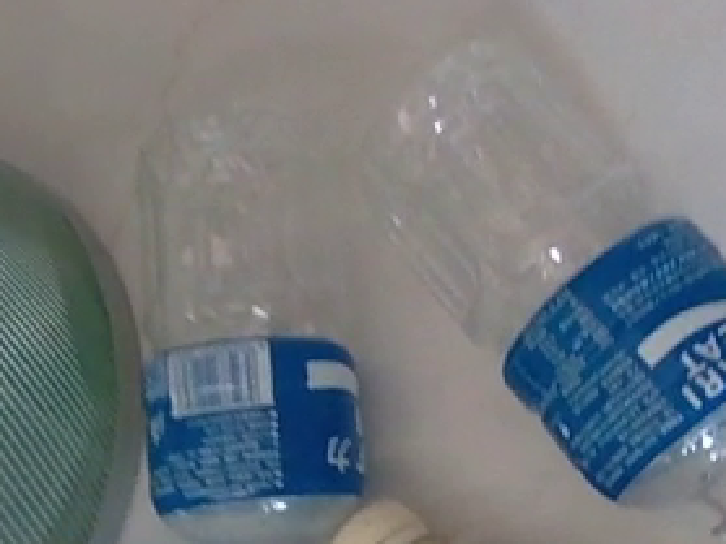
For this image, is the camera closer to point (675, 6) or not, when compared with point (178, 76)? Reply YES or NO.
YES.
Point (420, 230) vs point (61, 193): is the first one farther from the camera? Reply YES or NO.
NO.
Tell me how far it is between point (313, 360) and point (420, 230). Round it. Answer in a sentence.
It comes to 0.05 meters.
How far does point (219, 37) lie from the point of view of this shot? Round it. Answer in a sentence.
It's roughly 0.38 meters from the lens.
What's the depth to point (313, 360)? Round it. Tell me briefly.
0.29 meters.
camera to point (591, 89) distance pls
Round it. Tell me briefly.
Estimated at 0.33 meters.
